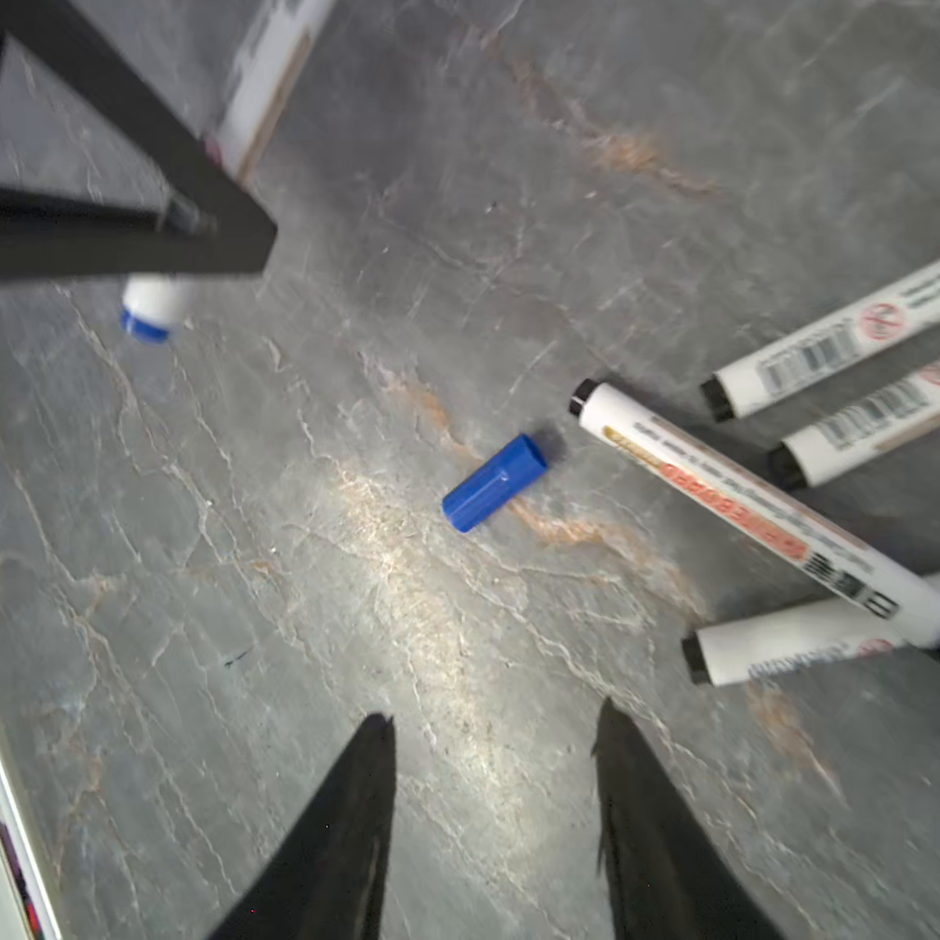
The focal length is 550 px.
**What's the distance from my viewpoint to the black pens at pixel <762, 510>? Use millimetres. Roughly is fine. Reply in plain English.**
Its depth is about 141 mm.

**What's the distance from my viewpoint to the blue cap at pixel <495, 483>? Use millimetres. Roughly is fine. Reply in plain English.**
Its depth is about 172 mm.

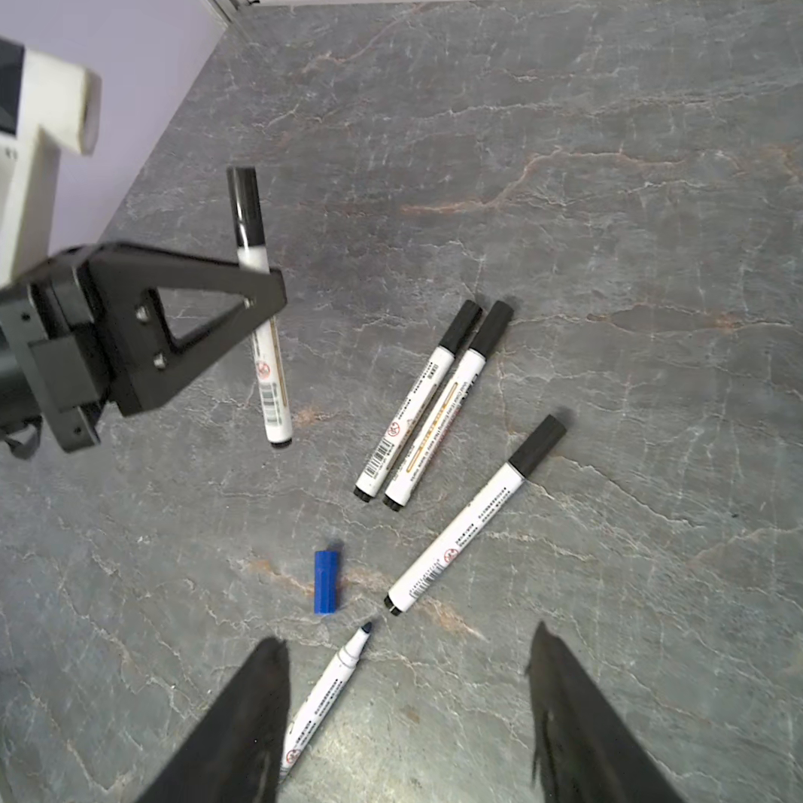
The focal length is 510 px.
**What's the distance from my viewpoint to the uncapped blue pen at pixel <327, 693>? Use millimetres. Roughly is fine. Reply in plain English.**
Its depth is about 286 mm.

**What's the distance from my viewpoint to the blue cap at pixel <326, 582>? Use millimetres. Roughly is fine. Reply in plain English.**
Its depth is about 308 mm.

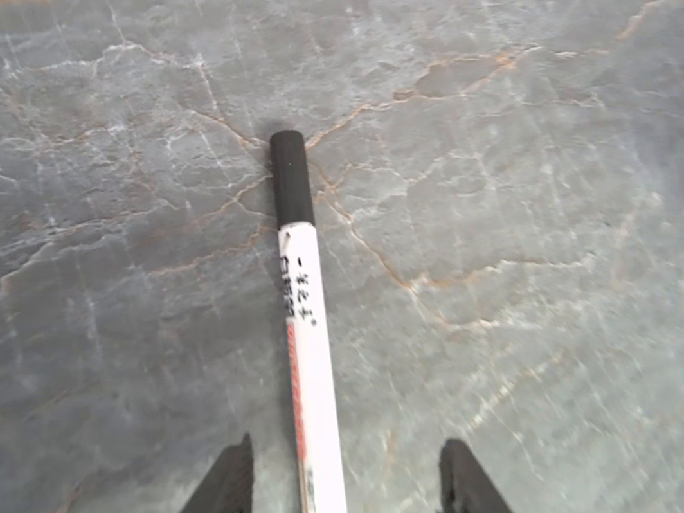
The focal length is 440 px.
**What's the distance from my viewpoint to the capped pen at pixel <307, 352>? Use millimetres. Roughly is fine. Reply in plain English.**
Its depth is about 145 mm.

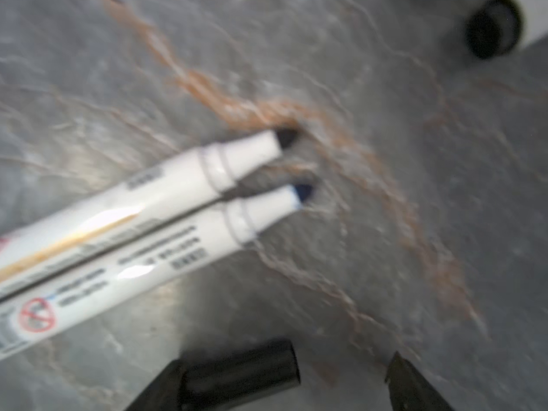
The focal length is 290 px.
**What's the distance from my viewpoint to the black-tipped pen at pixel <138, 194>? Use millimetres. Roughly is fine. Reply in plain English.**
Its depth is about 72 mm.

